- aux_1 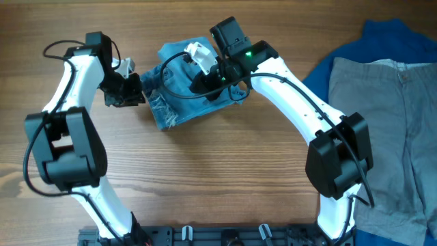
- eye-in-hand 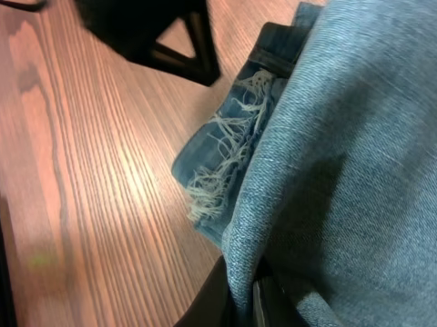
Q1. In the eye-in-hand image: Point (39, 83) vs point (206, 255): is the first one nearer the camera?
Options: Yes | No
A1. No

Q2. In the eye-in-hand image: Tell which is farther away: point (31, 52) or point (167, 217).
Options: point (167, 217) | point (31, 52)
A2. point (31, 52)

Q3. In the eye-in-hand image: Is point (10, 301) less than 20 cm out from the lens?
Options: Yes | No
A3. No

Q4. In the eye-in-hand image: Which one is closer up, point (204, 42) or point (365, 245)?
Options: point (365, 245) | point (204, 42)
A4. point (365, 245)

